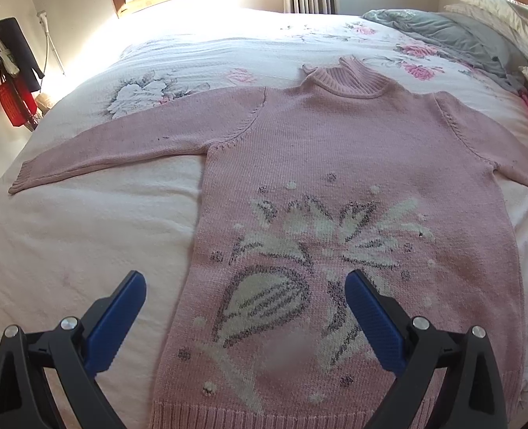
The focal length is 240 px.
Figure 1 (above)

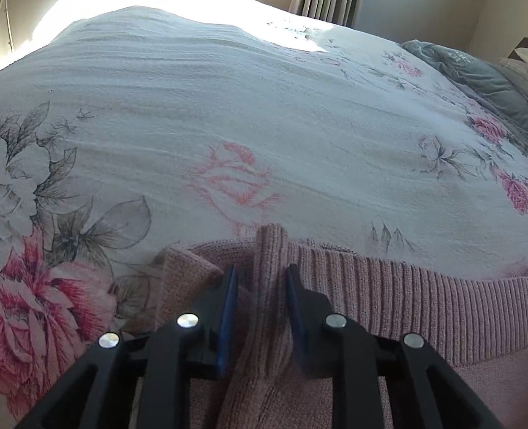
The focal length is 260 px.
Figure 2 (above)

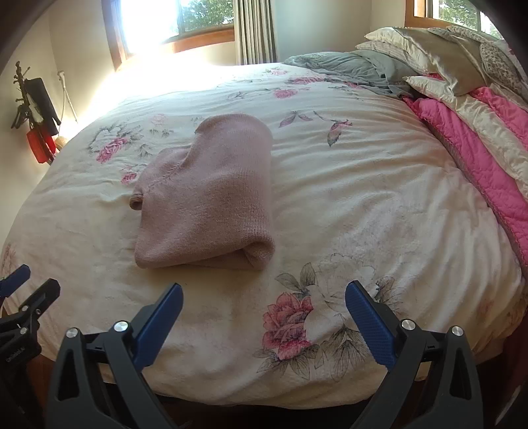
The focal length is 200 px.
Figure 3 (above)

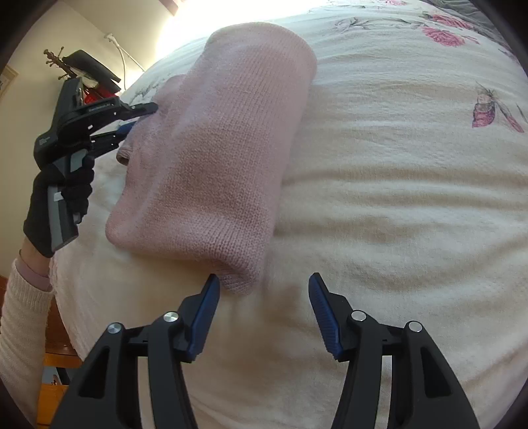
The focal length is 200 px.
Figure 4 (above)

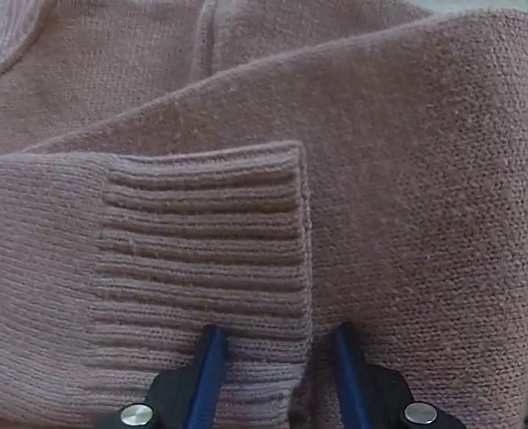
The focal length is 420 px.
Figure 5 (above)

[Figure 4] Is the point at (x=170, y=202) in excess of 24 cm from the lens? No
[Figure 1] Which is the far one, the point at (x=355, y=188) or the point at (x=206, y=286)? The more distant is the point at (x=355, y=188).
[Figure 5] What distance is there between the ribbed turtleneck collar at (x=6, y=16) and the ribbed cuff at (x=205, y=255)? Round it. That's roughly 24 cm.
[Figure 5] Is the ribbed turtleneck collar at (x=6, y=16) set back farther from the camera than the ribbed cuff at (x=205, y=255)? Yes
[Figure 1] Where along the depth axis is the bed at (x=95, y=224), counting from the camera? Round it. 24 cm or so.
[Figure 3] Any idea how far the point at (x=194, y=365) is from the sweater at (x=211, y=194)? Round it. Roughly 23 cm.
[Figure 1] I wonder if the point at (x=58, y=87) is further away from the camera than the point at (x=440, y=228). Yes
